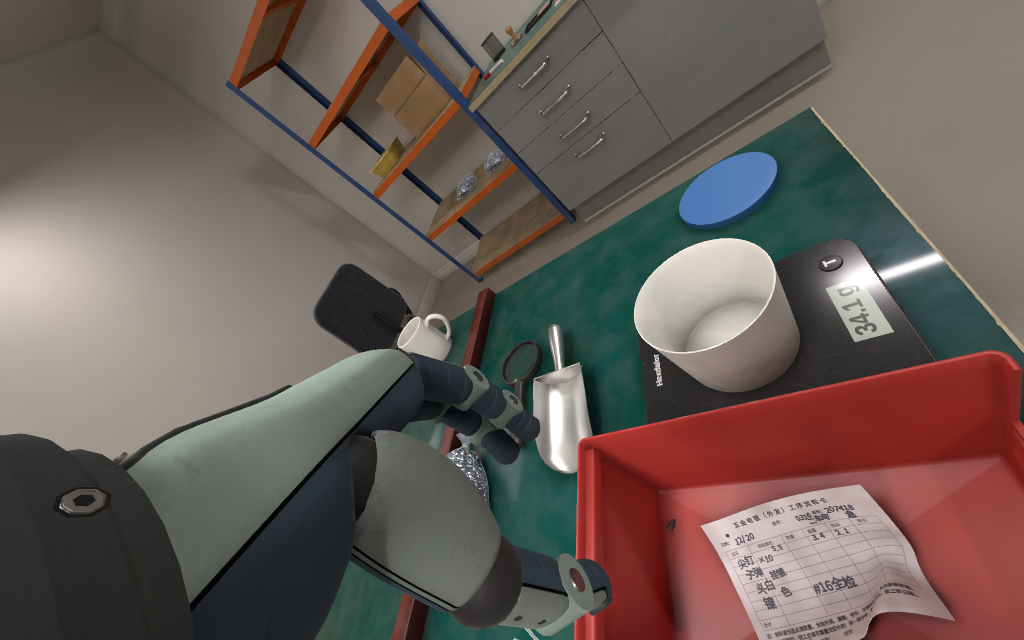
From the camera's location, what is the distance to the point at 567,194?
2.045 m

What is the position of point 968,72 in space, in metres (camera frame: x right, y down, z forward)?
(1.362, -0.739, 1.126)

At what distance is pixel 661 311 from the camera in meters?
0.389

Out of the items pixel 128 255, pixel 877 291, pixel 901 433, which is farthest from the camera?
pixel 128 255

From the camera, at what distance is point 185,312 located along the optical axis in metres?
2.043

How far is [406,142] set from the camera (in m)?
2.545

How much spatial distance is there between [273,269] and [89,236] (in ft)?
2.644

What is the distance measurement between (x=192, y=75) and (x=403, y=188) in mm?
1401

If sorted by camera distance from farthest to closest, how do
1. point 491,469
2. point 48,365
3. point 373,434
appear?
point 48,365, point 491,469, point 373,434

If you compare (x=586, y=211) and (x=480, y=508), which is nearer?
(x=480, y=508)

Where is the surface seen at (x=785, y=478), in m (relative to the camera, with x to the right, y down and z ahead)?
(0.216, 0.125, 0.298)

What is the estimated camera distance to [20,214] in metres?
1.733

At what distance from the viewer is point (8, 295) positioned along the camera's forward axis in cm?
161.8

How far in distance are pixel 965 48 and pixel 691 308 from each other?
65.42 inches

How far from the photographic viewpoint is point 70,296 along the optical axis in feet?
5.744

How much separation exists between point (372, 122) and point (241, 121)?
94.6cm

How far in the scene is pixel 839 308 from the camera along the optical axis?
0.323 metres

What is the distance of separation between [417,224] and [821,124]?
114.24 inches

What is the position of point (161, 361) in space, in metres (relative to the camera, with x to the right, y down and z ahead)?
(-1.761, 0.209, 1.897)

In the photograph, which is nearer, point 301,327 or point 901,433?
point 901,433

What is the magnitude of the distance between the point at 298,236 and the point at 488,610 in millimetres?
3079

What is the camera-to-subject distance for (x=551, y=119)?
5.765 ft
